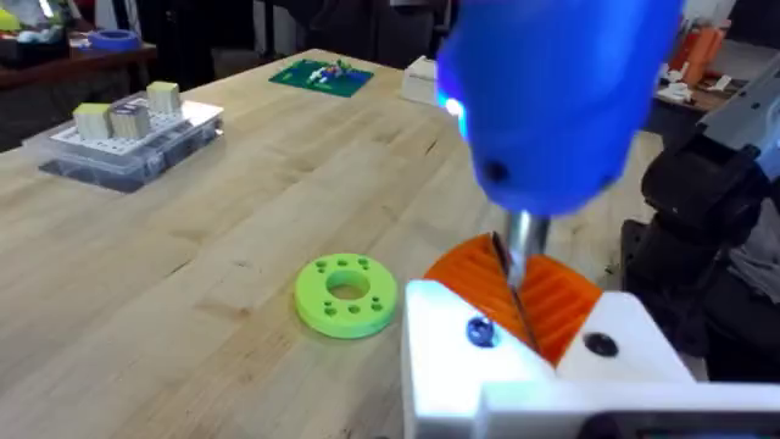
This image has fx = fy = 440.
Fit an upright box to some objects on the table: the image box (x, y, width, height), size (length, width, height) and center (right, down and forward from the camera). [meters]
lime green ring: [295, 254, 102, 85]; [0.082, 0.081, 0.022]; [-0.038, 0.067, 0.378] m

